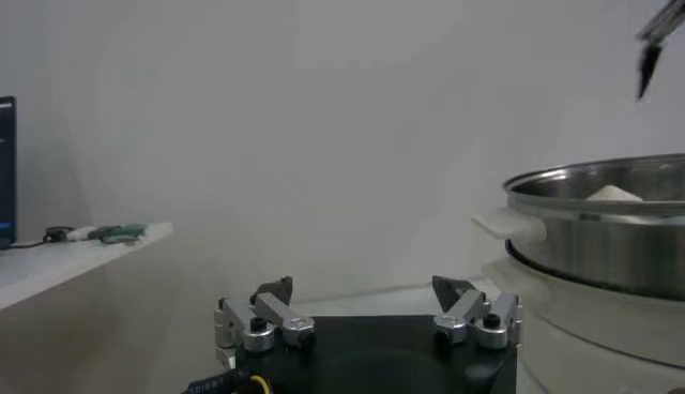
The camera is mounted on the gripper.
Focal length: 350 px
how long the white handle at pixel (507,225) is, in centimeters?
About 7.4 centimeters.
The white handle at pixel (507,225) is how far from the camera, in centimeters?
Depth: 33.9 centimeters.
